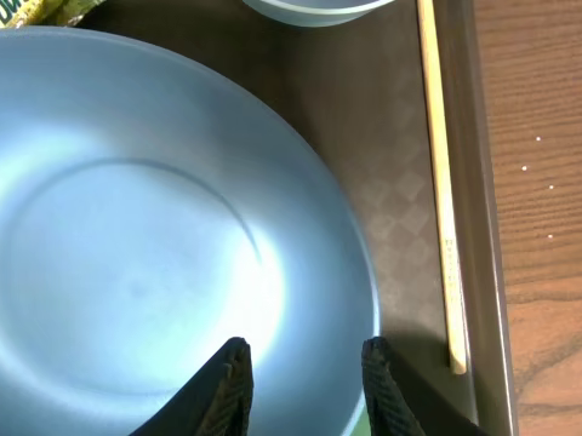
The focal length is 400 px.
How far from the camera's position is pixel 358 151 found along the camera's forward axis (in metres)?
0.191

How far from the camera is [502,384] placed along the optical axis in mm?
210

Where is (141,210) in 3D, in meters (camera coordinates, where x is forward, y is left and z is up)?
(0.183, 0.069, 0.004)

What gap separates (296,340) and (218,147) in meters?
0.095

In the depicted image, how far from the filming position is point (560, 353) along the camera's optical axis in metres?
0.211

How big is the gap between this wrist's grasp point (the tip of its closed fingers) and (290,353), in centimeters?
9.4

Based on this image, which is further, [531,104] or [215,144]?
[531,104]

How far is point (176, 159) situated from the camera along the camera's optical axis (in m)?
0.178

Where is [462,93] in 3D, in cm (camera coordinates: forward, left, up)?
(19.0, -8.4, 6.1)

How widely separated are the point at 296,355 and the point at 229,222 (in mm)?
69

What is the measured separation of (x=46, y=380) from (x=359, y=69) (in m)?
0.212

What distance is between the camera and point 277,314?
19.1 cm

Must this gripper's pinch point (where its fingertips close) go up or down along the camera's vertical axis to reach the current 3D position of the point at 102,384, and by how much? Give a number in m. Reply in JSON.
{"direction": "down", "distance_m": 0.048}

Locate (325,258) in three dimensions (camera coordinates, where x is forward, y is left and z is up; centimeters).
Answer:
(17.1, -1.5, -1.8)

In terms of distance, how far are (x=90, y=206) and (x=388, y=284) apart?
0.149 meters

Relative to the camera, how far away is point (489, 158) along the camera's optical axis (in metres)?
0.196

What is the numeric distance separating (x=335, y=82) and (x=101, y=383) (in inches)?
7.31

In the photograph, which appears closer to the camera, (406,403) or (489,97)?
(406,403)

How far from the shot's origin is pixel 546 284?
20.6cm

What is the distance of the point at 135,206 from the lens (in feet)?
0.602

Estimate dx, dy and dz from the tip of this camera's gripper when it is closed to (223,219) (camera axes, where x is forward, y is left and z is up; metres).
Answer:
(0.088, 0.033, 0.033)

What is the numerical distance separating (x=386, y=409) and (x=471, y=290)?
0.491 feet

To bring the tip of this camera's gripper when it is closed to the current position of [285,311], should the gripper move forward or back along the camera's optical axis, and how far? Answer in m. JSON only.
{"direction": "forward", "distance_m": 0.093}

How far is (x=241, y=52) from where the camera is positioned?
0.184 metres

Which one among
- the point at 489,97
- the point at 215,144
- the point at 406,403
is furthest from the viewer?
the point at 489,97

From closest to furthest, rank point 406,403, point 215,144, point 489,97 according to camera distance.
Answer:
point 406,403, point 215,144, point 489,97

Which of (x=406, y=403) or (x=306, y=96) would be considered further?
(x=306, y=96)
